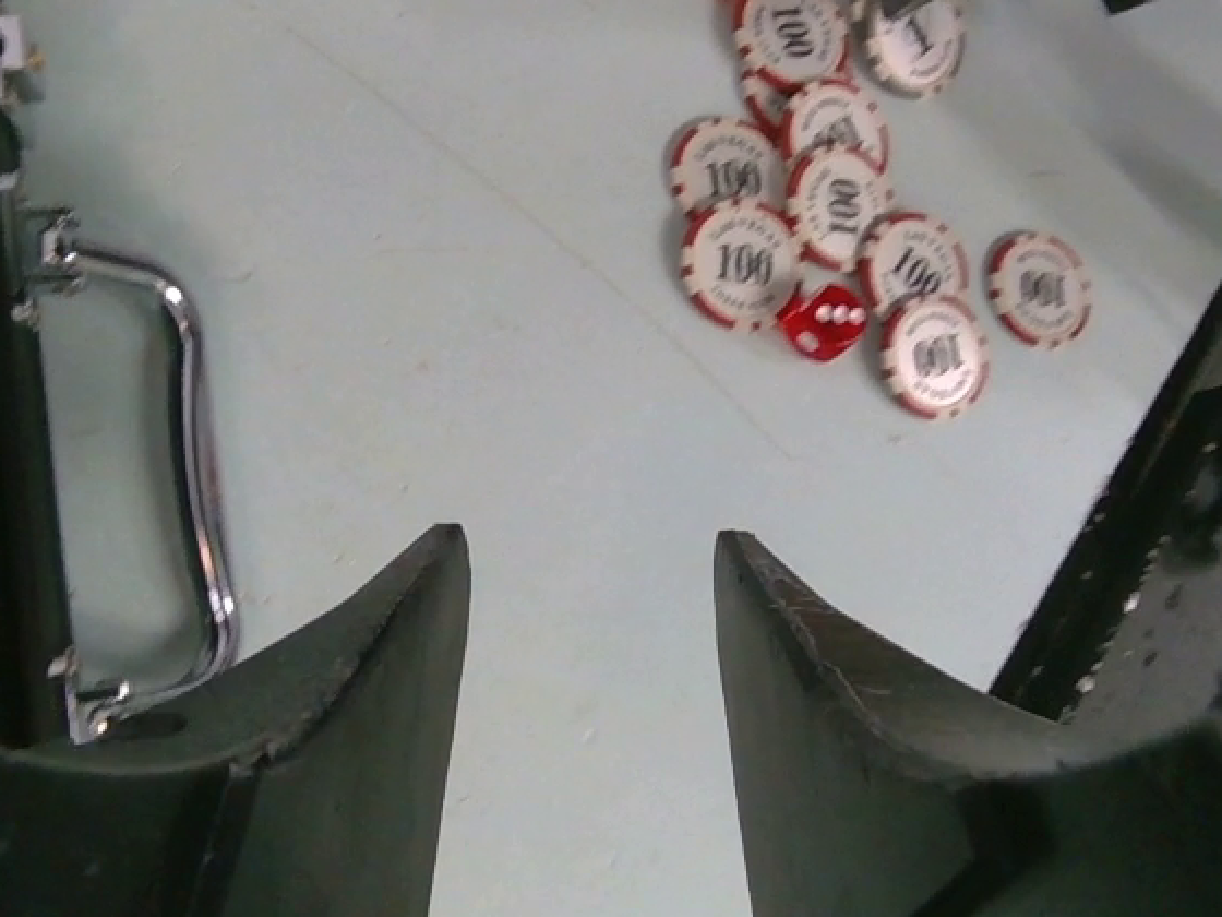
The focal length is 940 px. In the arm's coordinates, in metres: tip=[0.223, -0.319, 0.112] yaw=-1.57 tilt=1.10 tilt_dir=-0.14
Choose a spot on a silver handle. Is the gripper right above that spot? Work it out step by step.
Silver handle: pixel (73, 260)
Going straight down, the gripper lands at: (477, 581)
Gap right in the image: about -0.097 m
Gap up in the image: about 0.066 m
Image right, in the arm's axes = (cos(yaw), sin(yaw)) = (cos(-1.57), sin(-1.57)) = (0.001, -1.000)
Image up, in the arm's axes = (-sin(yaw), cos(yaw)) = (1.000, 0.001)
Move = gap right * image right + gap up * image up = -0.097 * (0.001, -1.000) + 0.066 * (1.000, 0.001) = (0.066, 0.097) m
Goal = tip + move = (0.223, -0.319) + (0.066, 0.097) = (0.289, -0.222) m
Distance to move = sqrt(0.066^2 + 0.097^2) = 0.117 m
Lined up (within 0.02 m)? 0.117 >= 0.02, so no
